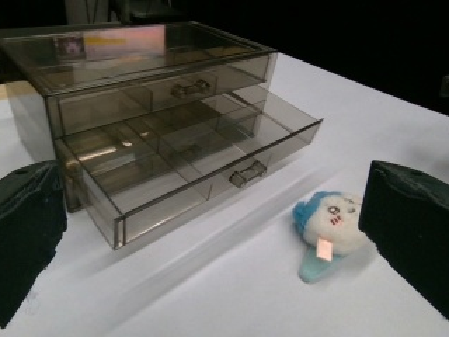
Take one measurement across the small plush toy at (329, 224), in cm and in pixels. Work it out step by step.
Real size ≈ 5.9 cm
Endpoints: (325, 191), (334, 265)
Size in pixels = √((334 - 325)² + (265 - 191)²) = 75 px
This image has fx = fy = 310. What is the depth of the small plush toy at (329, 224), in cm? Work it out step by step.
Distance = focal length × real size / size in pixels = 310 × 5.9 / 75 = 24.4 cm
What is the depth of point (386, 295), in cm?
21.8
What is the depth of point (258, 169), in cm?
24.4
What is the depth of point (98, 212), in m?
0.194
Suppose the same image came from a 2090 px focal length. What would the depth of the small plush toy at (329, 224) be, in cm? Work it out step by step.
Distance = focal length × real size / size in pixels = 2090 × 5.9 / 75 = 164.4 cm
